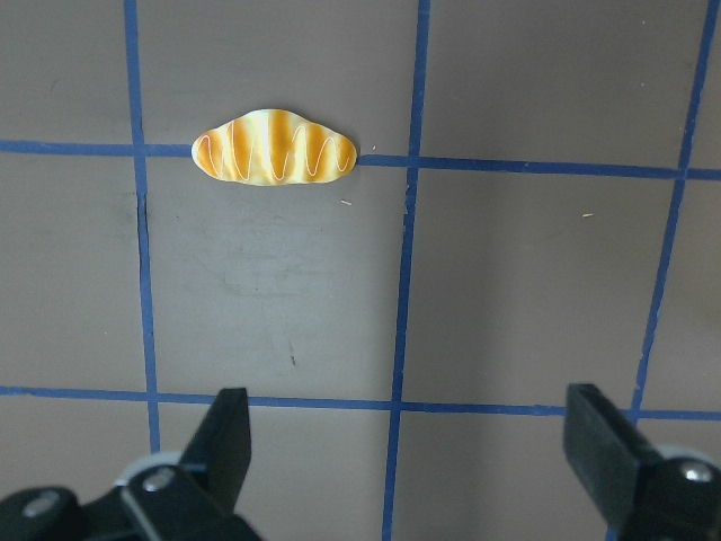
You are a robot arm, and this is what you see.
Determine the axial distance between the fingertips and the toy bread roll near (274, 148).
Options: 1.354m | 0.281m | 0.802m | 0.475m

0.281m

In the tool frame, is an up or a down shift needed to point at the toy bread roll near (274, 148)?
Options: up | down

up

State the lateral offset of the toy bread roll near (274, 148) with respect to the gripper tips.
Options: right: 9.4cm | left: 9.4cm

left: 9.4cm

